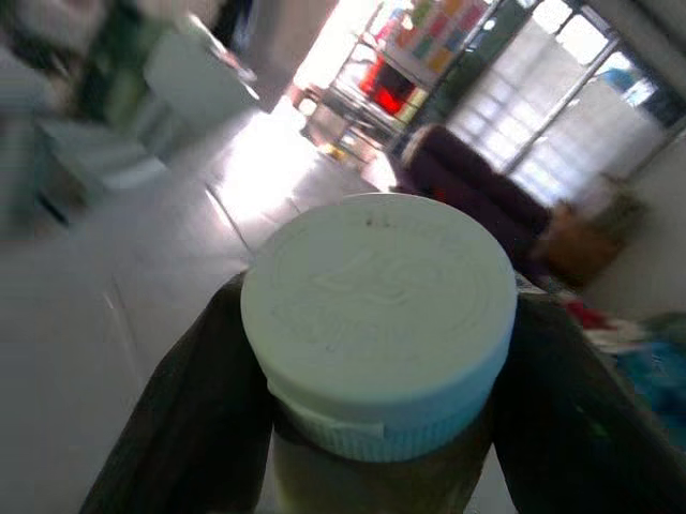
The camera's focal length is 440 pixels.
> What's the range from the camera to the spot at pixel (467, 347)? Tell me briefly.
Roughly 5.7 centimeters from the viewpoint.
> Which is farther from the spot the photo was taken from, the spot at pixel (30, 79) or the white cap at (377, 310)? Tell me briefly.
The spot at pixel (30, 79) is the more distant one.
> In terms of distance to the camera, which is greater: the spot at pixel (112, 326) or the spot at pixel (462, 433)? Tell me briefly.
The spot at pixel (112, 326) is further away.
